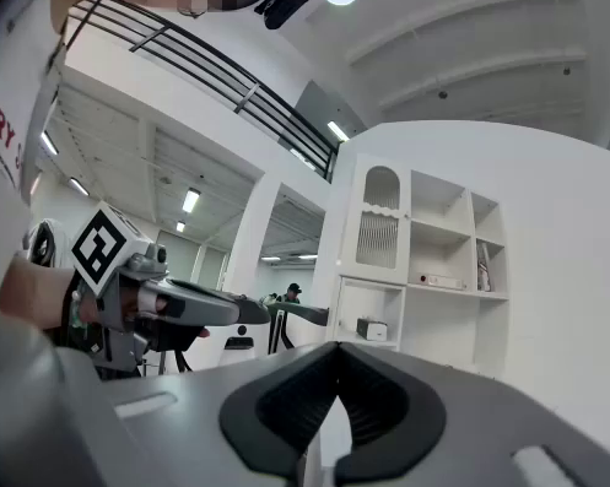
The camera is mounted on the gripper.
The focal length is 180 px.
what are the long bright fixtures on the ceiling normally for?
Lighting the room
Assess if the tissue box at [372, 330] is at a larger distance from the camera than point [408, 87].
no
What distance separates the tissue box at [372, 330] from point [328, 112] in centimeters?
428
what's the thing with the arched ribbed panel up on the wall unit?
It's a cabinet door with a ribbed, glass-like panel.
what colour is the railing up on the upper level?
Black
